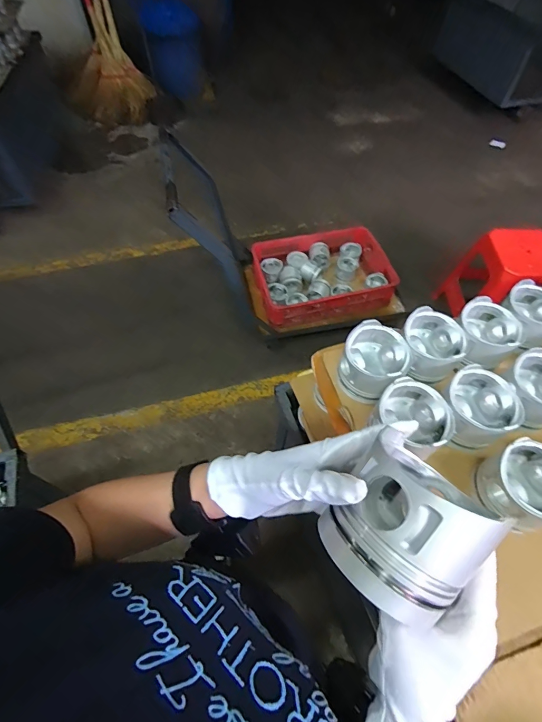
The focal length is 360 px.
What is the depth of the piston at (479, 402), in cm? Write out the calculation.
Edge pixels: (475, 365), (475, 449)
Real span ≈ 12.8 cm
Span in pixels = 449 − 365 = 84 px
Distance = focal length × real span ÷ span in pixels = 360 × 12.8 ÷ 84 = 54.9 cm
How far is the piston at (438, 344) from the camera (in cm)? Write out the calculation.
Edge pixels: (427, 306), (427, 383)
Real span ≈ 12.9 cm
Span in pixels = 383 − 306 = 77 px
Distance = focal length × real span ÷ span in pixels = 360 × 12.9 ÷ 77 = 60.3 cm
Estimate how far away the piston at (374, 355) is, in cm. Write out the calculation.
Edge pixels: (371, 319), (371, 402)
Real span ≈ 13.5 cm
Span in pixels = 402 − 319 = 83 px
Distance = focal length × real span ÷ span in pixels = 360 × 13.5 ÷ 83 = 58.6 cm
